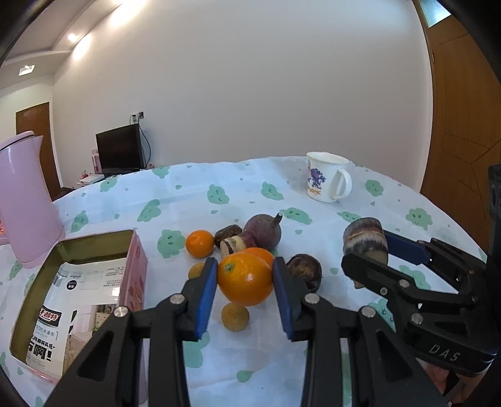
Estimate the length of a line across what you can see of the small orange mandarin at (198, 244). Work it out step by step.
True size ≈ 3.6 cm
Endpoints: (185, 244), (213, 244)
Size in pixels = 213 - 185 = 28 px
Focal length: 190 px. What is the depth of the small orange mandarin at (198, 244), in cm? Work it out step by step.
Distance from the camera = focal length · true size / size in pixels = 190 · 3.6 / 28 = 24.4 cm
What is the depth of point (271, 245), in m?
0.237
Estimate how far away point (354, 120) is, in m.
1.043
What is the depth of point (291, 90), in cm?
108.5
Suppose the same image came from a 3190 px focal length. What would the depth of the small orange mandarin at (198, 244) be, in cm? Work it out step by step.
Distance from the camera = focal length · true size / size in pixels = 3190 · 3.6 / 28 = 410.1 cm
